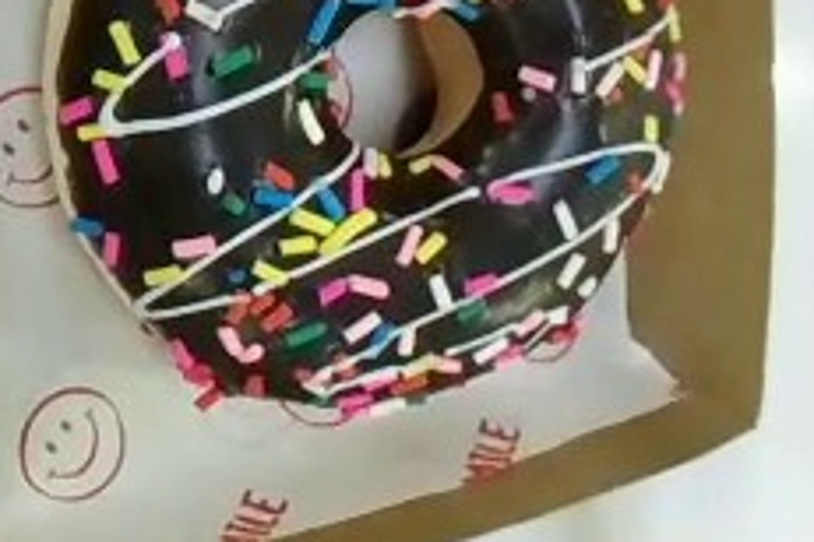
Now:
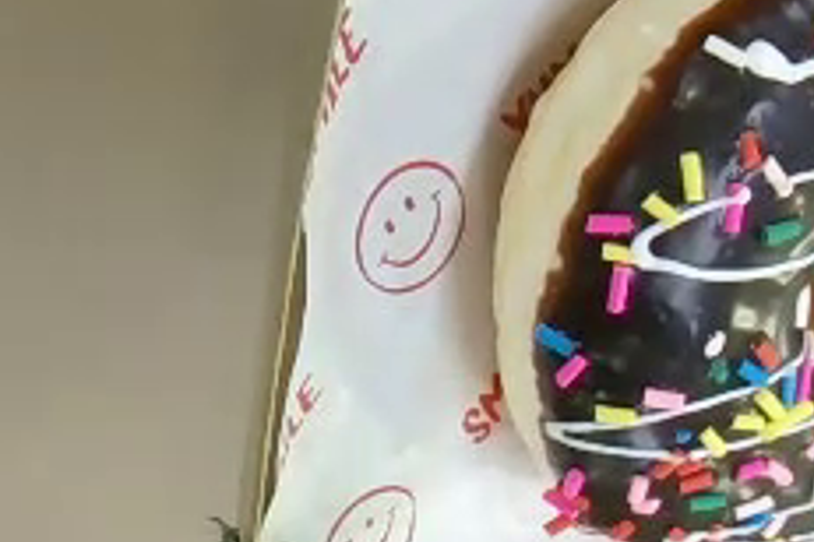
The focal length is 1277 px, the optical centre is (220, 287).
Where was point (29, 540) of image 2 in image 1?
out of view
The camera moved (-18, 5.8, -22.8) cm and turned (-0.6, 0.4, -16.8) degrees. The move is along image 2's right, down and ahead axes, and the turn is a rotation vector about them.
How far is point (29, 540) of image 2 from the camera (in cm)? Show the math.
Match in image 1: out of view, so can't triangulate
Estimated depth ≈ 42.0 cm
